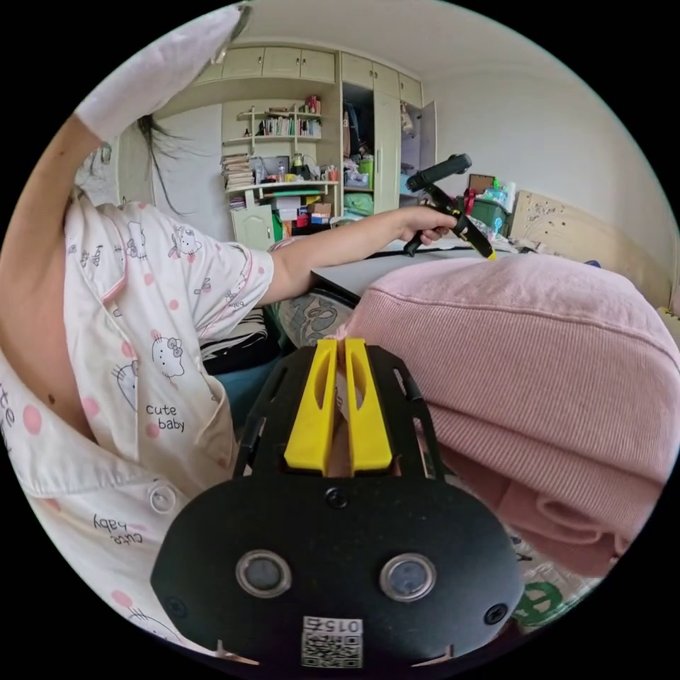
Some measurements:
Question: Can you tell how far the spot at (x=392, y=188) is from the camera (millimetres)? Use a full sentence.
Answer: The spot at (x=392, y=188) lies at roughly 2806 millimetres from the camera.

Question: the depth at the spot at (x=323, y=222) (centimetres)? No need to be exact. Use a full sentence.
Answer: The spot at (x=323, y=222) lies at roughly 273 centimetres from the camera.

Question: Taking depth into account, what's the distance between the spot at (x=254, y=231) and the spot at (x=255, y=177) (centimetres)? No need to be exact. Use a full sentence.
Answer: The actual distance between the spot at (x=254, y=231) and the spot at (x=255, y=177) is close to 84 centimetres.

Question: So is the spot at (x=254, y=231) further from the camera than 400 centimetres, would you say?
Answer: nope

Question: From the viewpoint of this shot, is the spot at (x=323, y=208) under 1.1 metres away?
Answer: nope

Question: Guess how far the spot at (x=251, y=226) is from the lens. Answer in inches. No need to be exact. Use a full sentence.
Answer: The spot at (x=251, y=226) appears at a camera distance of 92 inches.

